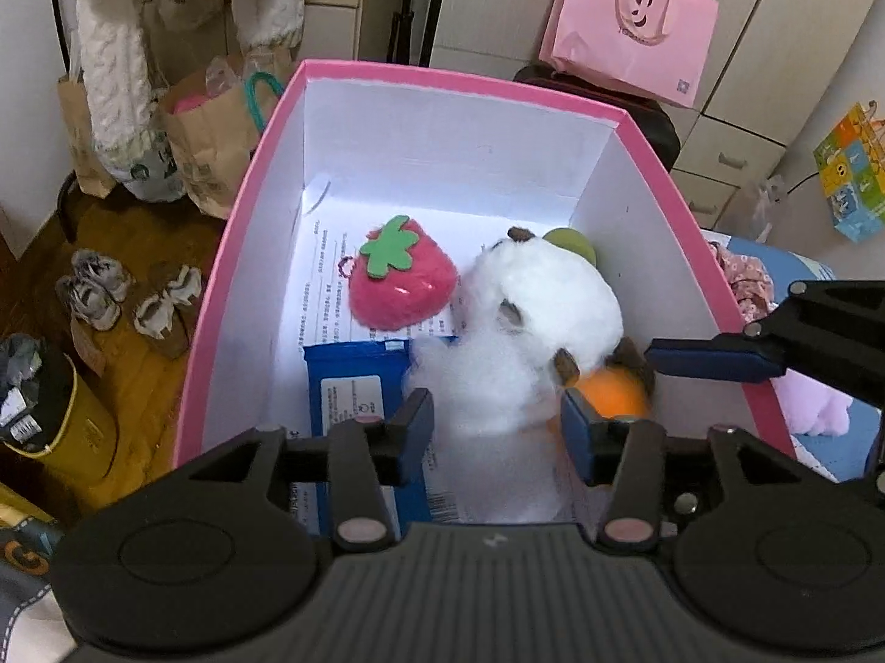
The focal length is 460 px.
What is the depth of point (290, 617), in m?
0.039
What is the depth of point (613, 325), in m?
0.229
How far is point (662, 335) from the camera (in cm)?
22.6
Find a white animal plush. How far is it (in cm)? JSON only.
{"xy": [549, 295], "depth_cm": 20.6}
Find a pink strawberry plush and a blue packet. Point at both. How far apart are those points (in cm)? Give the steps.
Pink strawberry plush: at (403, 277), depth ≈ 23.2 cm
Blue packet: at (354, 386), depth ≈ 21.2 cm
Difference across the image ≈ 5.8 cm
Depth difference = 23.2 - 21.2 = 2.0 cm
Total distance = sqrt(difference across the image^2 + depth difference^2) = sqrt(5.8^2 + 2.0^2) = 6.1 cm
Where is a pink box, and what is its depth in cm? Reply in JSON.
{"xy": [463, 82], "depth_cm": 24.2}
